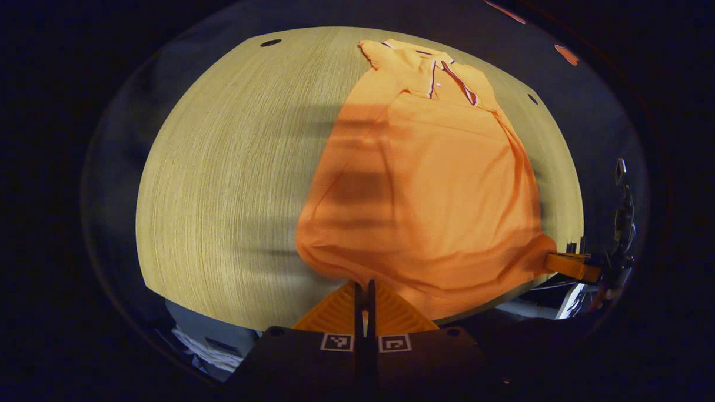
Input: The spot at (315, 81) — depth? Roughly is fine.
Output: Maybe 25 centimeters.
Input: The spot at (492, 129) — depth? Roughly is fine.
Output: Maybe 26 centimeters.
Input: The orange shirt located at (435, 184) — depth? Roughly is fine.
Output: Maybe 22 centimeters.
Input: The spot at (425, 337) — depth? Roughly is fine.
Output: Maybe 6 centimeters.
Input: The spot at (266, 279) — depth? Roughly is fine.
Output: Maybe 19 centimeters.
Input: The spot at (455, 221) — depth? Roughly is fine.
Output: Maybe 21 centimeters.
